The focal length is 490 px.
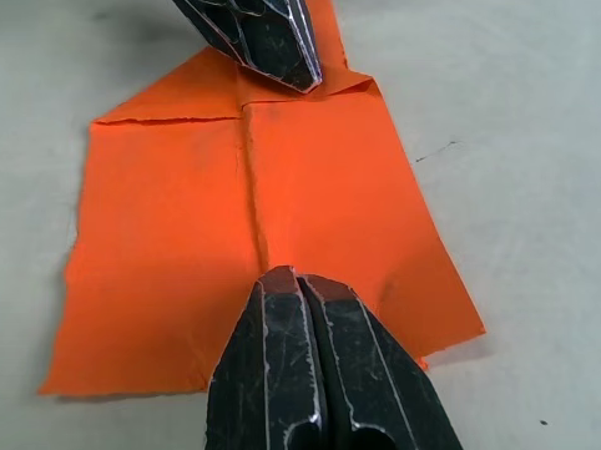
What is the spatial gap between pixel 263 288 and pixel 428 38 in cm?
11.3

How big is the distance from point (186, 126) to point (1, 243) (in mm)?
57

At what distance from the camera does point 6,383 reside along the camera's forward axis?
10.0 cm

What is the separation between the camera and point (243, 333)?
0.073 metres

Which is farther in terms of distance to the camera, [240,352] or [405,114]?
[405,114]

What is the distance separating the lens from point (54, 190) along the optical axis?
130 mm

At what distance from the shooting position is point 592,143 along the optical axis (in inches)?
5.32

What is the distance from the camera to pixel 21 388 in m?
0.100

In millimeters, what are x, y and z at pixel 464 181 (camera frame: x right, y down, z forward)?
(42, -11, 130)

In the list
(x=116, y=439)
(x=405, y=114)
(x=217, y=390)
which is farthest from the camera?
(x=405, y=114)

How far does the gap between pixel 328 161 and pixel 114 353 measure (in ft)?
0.224

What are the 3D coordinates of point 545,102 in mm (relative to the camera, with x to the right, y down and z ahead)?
(69, -35, 143)

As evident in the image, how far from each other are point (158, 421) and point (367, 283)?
0.169ft

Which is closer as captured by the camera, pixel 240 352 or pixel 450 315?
pixel 240 352

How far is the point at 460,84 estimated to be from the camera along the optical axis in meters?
0.148

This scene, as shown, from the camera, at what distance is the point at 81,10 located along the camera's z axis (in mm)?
168

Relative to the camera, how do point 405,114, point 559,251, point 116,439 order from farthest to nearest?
point 405,114 > point 559,251 > point 116,439

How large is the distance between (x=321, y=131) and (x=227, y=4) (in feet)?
0.139

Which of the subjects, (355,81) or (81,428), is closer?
(81,428)

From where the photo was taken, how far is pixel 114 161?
0.428 ft

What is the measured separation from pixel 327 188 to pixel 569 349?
0.062 m

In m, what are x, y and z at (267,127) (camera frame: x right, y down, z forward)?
(-0.009, -0.026, 0.132)

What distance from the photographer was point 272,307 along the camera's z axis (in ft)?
0.246
